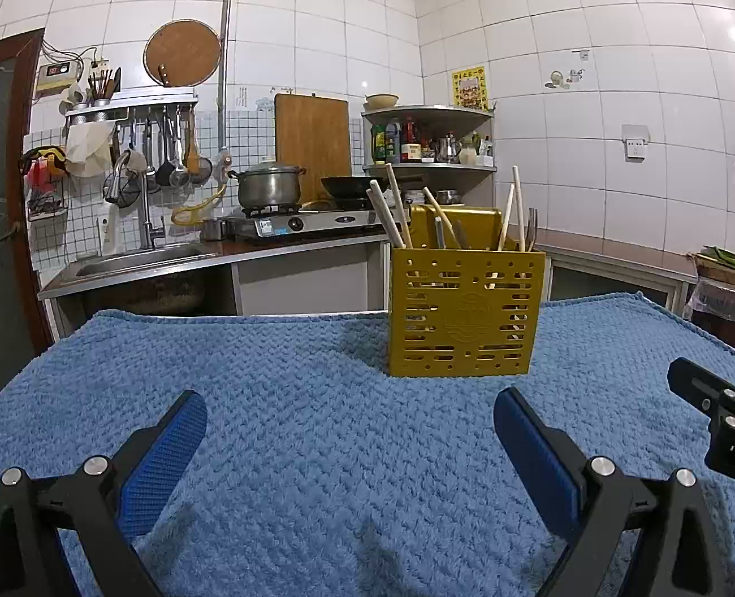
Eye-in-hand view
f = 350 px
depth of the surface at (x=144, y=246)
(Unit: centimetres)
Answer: 121.2
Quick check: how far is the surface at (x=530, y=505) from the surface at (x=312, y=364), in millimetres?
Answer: 259
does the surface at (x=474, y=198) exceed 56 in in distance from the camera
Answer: Yes
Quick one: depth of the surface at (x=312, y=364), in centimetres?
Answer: 36.8
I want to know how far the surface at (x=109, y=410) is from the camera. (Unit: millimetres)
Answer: 254
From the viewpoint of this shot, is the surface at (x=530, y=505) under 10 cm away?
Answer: No
